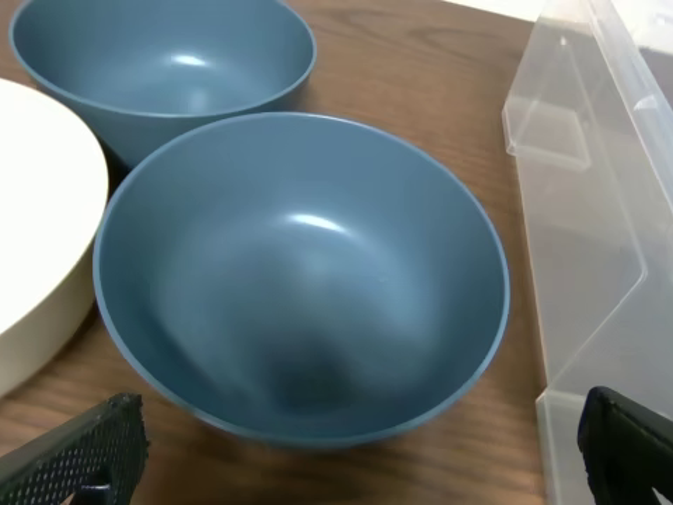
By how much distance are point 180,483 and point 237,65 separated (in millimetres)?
291

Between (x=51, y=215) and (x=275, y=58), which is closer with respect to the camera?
(x=51, y=215)

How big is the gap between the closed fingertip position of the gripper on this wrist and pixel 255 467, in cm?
11.7

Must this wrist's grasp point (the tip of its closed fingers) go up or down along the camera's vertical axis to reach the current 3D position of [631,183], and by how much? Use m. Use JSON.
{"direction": "up", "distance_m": 0.060}

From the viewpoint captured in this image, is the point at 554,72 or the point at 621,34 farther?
the point at 554,72

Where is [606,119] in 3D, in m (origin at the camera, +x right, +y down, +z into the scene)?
(0.119, -0.059, 0.195)

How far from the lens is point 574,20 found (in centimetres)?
25.1

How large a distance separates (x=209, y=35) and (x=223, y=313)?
0.232 meters

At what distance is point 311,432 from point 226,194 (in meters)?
0.127

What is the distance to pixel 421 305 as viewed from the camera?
0.239m

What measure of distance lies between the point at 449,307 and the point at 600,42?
0.472ft

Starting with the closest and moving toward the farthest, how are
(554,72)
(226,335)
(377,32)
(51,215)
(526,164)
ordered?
(226,335), (51,215), (554,72), (526,164), (377,32)

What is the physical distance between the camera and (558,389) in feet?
0.672

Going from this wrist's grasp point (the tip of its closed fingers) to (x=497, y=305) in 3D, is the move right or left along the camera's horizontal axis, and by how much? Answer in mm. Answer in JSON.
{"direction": "right", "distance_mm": 63}

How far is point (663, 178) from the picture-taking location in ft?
0.476

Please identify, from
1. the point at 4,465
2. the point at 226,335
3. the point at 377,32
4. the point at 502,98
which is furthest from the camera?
the point at 377,32

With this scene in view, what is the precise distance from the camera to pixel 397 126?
35.8cm

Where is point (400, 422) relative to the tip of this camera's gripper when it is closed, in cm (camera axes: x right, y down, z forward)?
(1.9, 2.3, 5.7)

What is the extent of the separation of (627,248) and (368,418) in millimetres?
123

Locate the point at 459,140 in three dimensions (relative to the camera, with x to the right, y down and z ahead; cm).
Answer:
(9.8, -8.9, 36.0)

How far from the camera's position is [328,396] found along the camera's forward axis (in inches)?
8.36

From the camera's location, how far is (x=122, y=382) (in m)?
0.205

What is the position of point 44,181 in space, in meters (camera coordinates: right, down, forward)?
(-0.151, -0.037, 0.239)

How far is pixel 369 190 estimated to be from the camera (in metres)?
0.255

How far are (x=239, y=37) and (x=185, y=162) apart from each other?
176 mm

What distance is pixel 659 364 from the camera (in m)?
0.139

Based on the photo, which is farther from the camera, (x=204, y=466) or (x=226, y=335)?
(x=226, y=335)
